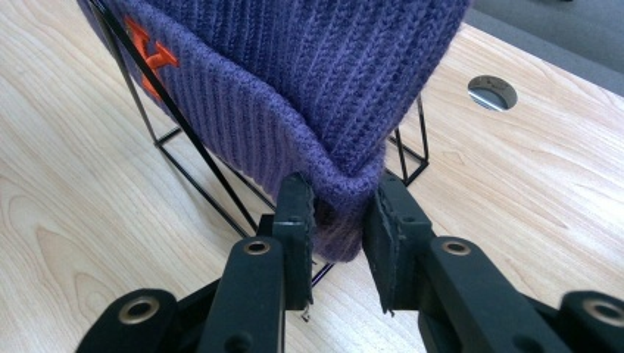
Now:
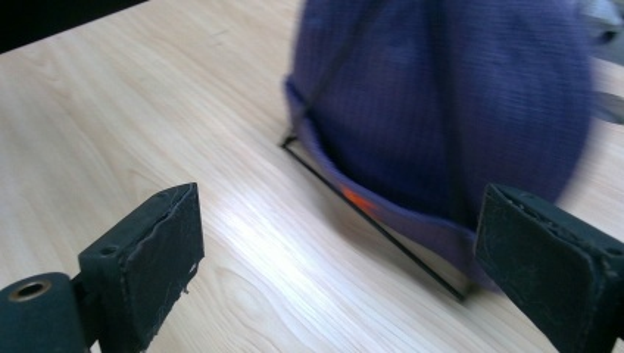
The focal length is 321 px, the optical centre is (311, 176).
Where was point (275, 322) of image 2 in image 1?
hidden
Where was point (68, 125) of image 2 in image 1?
out of view
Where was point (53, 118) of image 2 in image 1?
out of view
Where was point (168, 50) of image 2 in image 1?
[54, 38]
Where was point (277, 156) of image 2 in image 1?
[151, 156]
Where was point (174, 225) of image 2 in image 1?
on the gripper
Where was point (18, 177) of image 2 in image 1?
out of view
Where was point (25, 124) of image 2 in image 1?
out of view
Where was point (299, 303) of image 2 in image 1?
hidden
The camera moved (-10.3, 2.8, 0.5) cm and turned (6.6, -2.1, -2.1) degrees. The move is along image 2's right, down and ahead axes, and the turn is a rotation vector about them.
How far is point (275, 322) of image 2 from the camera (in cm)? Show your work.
In image 1: hidden, so can't triangulate
Estimated depth ~ 20.6 cm
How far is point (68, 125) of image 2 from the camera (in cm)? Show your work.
In image 1: out of view, so can't triangulate
Estimated depth ~ 31.6 cm
